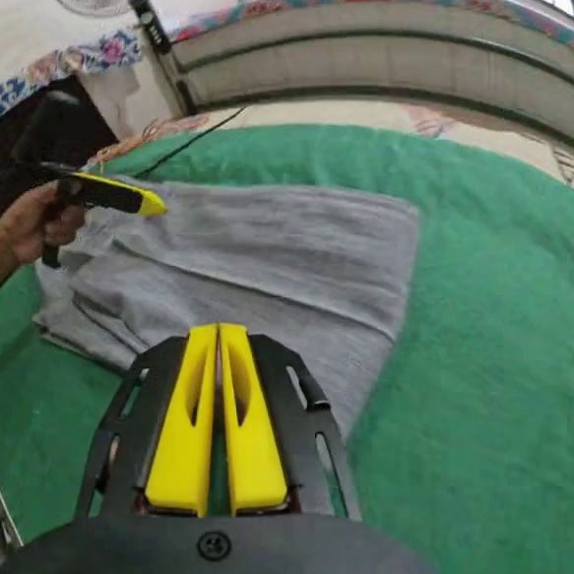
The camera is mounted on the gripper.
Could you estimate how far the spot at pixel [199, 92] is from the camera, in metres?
Its depth is about 1.164 m.

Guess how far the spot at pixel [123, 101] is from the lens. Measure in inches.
Looks like 39.6 in.

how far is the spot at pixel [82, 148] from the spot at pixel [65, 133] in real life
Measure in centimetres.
Just about 9.9 cm.

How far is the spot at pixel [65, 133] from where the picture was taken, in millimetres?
About 797 mm from the camera.

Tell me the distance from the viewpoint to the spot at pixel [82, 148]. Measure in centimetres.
Depth: 87.5 cm.

